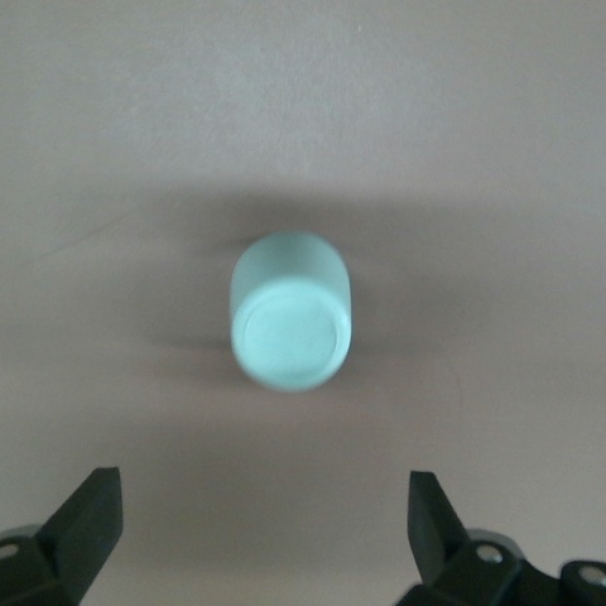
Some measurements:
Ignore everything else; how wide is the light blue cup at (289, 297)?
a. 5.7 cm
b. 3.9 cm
a
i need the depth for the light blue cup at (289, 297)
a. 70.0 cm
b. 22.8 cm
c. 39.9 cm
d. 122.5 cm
b
